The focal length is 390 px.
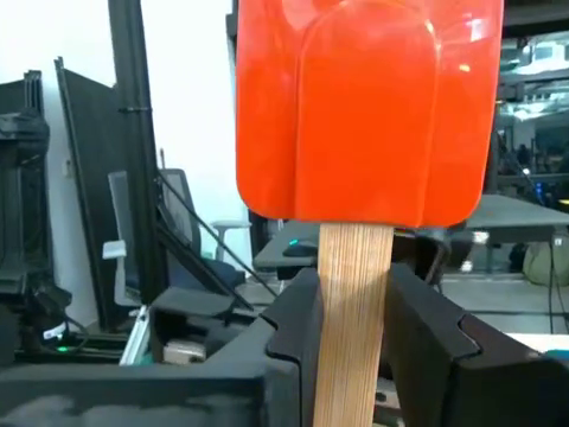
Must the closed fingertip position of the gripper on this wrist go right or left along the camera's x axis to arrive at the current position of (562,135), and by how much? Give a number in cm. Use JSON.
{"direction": "right", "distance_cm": 228.8}

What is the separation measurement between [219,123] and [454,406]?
146.40 inches

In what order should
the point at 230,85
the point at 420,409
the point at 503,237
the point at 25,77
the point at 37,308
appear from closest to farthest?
the point at 420,409 → the point at 37,308 → the point at 503,237 → the point at 25,77 → the point at 230,85

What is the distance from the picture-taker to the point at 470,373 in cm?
5.3

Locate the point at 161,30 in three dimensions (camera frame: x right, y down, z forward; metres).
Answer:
(-1.013, -1.528, 3.275)

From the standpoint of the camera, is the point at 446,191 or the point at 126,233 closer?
the point at 446,191

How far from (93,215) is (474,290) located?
2815mm

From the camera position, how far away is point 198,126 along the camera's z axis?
3478mm

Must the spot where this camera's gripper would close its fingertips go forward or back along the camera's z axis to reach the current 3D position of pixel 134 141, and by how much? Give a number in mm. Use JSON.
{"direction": "forward", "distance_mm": 456}

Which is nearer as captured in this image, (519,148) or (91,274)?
(91,274)

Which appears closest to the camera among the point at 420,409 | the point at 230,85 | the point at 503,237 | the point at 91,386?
the point at 91,386

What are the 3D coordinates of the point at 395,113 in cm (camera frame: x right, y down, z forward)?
(2.5, -2.3, 8.5)

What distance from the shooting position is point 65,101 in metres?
2.469

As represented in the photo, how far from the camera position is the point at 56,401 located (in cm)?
3.8

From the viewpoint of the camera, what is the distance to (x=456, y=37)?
3.20 inches

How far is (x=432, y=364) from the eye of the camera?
0.215 ft

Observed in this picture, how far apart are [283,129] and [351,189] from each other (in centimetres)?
2.1

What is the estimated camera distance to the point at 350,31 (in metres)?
0.082

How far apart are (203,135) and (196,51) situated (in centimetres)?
73.2

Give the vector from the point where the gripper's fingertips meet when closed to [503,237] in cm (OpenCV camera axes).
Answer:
(52.4, 4.2, 79.8)

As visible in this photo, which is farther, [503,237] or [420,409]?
[503,237]

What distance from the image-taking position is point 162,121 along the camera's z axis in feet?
10.842

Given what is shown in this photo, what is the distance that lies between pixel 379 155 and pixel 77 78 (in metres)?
3.008

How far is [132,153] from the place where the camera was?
0.567 m

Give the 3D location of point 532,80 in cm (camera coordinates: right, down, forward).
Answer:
(206.8, -111.3, 299.6)

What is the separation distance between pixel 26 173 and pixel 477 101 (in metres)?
0.746

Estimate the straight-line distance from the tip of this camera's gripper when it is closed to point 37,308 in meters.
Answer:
0.723
